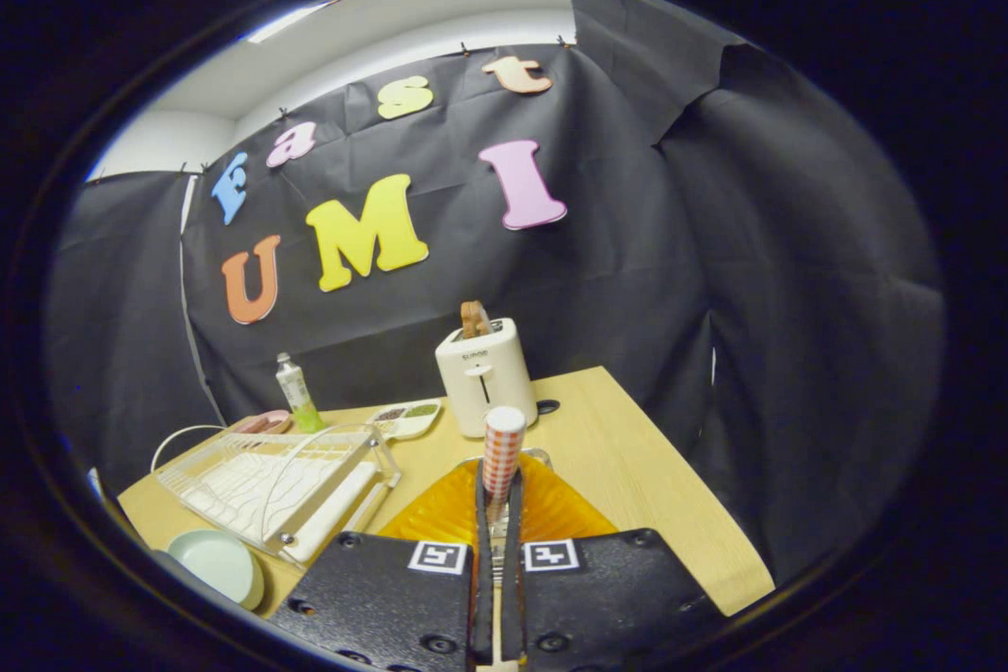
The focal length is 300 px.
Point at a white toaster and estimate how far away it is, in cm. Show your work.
Location: (479, 362)
Endpoints: (446, 390), (526, 368)
Apparent span = sqrt((526 - 446)**2 + (390 - 368)**2) = 83 px
Real span ~ 11.8 cm
Depth = focal length * real span / apparent span = 300 * 11.8 / 83 = 42.7 cm
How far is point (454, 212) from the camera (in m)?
0.698
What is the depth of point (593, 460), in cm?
30.9
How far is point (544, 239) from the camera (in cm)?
70.1
